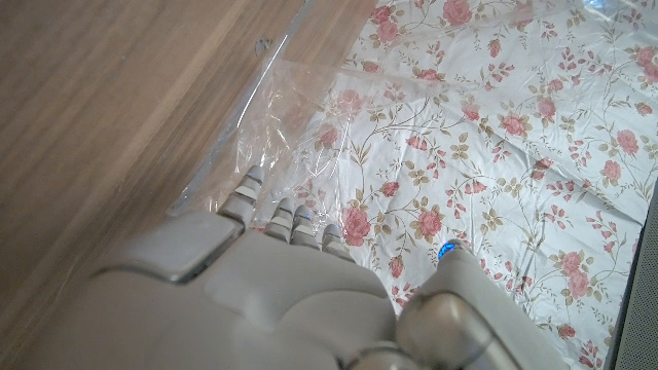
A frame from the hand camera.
Identify whichever of the spot at pixel (549, 313) and the spot at pixel (93, 127) lies farther from the camera.
The spot at pixel (549, 313)
What is the direct line distance between the spot at pixel (385, 135) and the spot at pixel (594, 107)? Answer in mm. Write numbers in words.
Five hundred sixty-two millimetres
Find the depth of the spot at pixel (385, 135). Answer in mm. Write numbers in words.
Five hundred sixty-two millimetres
Measure the straight-line distance from the spot at pixel (363, 84) to the spot at pixel (549, 313). Answer in mm. Write numbers in words.
Six hundred sixty-four millimetres
How far back from the lens is the spot at pixel (594, 107)? Answer in mm. Write numbers in words.
Five hundred ninety-eight millimetres
Looking at this photo, what's the depth of the spot at pixel (385, 145)? Answer in mm. Write numbers in words.
Five hundred sixty-two millimetres
In the actual world, the spot at pixel (93, 127) is how far from the spot at pixel (385, 145)? Answer in mm. Write numbers in words.
Five hundred fourteen millimetres
